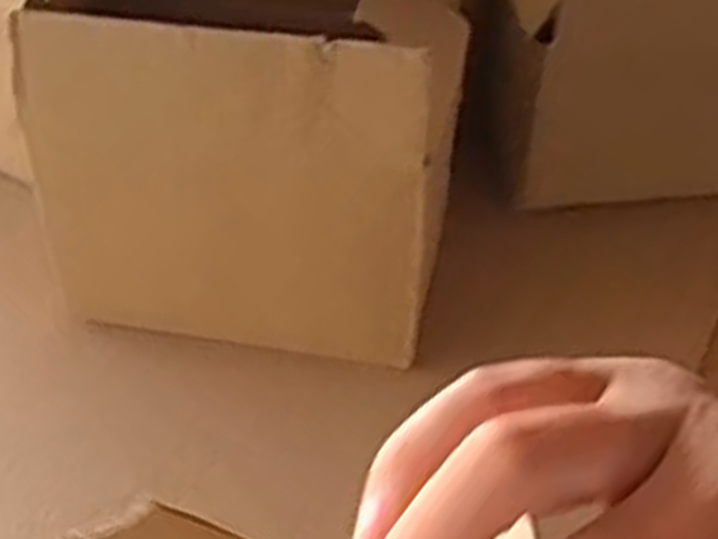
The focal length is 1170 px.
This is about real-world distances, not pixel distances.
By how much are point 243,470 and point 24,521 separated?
0.126 meters

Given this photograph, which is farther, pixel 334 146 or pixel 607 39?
pixel 607 39

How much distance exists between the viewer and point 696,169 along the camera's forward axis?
2.675 ft

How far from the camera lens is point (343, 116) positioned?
0.605 metres

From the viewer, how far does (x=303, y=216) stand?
65.2cm

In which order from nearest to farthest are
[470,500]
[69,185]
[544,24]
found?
[470,500]
[69,185]
[544,24]

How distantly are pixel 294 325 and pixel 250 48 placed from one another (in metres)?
0.188

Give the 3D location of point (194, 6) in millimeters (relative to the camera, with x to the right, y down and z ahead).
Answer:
(-101, -160, 722)

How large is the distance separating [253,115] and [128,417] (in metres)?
0.181

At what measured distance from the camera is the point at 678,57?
29.93 inches

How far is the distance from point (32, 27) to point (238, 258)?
17.3 cm

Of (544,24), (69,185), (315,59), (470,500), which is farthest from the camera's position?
(544,24)

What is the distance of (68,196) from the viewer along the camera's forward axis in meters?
0.661

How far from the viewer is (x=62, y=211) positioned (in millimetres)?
668

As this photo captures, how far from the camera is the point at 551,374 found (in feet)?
0.729

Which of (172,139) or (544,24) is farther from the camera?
(544,24)

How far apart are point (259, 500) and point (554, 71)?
328mm

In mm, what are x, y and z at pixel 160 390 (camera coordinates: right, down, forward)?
(-114, 69, 660)

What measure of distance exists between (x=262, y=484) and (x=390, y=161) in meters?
0.194

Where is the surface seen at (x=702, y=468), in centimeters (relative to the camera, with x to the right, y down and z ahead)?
(5.7, 3.4, 20.4)

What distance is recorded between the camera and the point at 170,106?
0.617 meters

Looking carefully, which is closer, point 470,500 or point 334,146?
point 470,500

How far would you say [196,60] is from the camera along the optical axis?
0.601m
